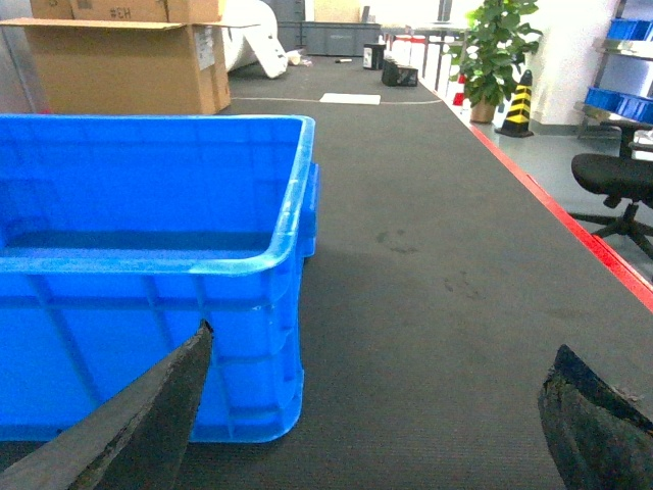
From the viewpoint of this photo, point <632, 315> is 459 millimeters away.
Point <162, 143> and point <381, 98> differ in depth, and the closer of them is point <162, 143>.
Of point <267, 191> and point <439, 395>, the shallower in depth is point <439, 395>.
